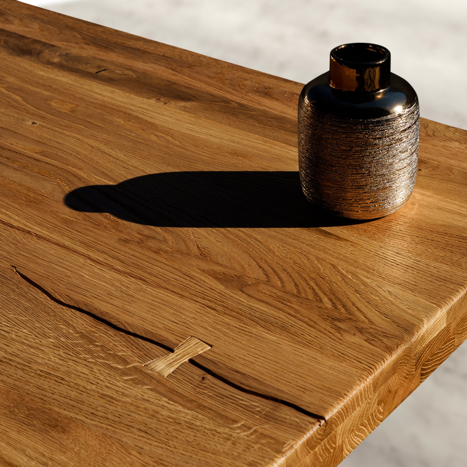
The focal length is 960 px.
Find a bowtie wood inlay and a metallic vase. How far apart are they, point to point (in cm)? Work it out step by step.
Bowtie wood inlay: at (178, 356), depth ~ 87.5 cm
Metallic vase: at (358, 135), depth ~ 95.6 cm
Offset in the image plane ~ 27.4 cm
Depth offset = 95.6 - 87.5 = 8.1 cm
Total distance = sqrt(offset in the image plane**2 + depth offset**2) = sqrt(27.4**2 + 8.1**2) = 28.6 cm
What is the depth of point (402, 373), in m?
0.90
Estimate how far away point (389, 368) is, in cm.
86.9
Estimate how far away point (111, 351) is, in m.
0.88
